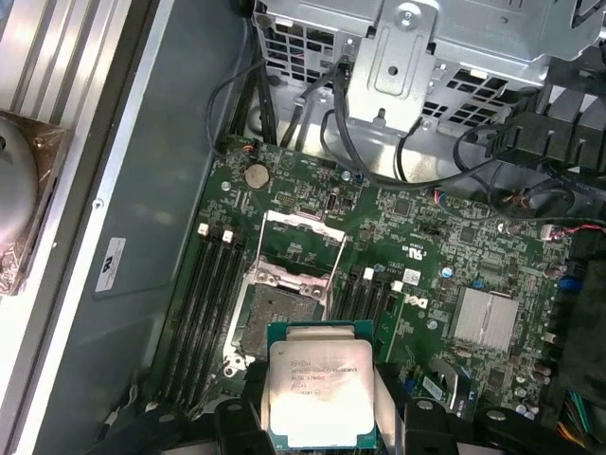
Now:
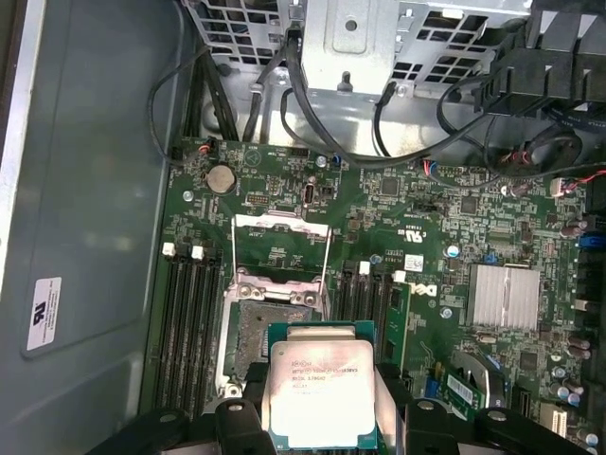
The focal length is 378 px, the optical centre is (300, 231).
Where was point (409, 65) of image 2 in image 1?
[436, 106]
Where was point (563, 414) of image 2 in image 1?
hidden
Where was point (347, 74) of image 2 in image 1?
[382, 110]
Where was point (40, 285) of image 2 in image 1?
[112, 242]
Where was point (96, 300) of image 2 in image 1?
[143, 261]
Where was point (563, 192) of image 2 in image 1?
[551, 238]
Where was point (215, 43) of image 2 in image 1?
[272, 58]
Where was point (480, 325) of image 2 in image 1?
[459, 340]
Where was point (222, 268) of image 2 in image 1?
[245, 253]
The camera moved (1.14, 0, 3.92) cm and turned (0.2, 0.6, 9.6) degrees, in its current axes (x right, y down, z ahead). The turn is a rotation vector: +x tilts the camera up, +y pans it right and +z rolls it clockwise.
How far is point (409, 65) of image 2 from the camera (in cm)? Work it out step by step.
Match in image 1: (436, 106)
Lens distortion: small
With the camera's turn undone = (436, 106) rotated by (-0.2, -0.6, -9.6) degrees = (409, 87)
Shift in y = 87 − 65 = 22 px
Pixels from centre = 87 − 231 = -144 px
Depth = (focal length × move down − pixels from centre × move ahead) ÷ shift = (378 × 0 − (-144) × 3.92) ÷ 22 = (0 − (-564.48)) ÷ 22 = 564.48 ÷ 22 = 25.7 cm
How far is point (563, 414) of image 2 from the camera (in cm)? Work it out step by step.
Match in image 1: hidden, so can't triangulate
Depth by eye ≈ 25.0 cm
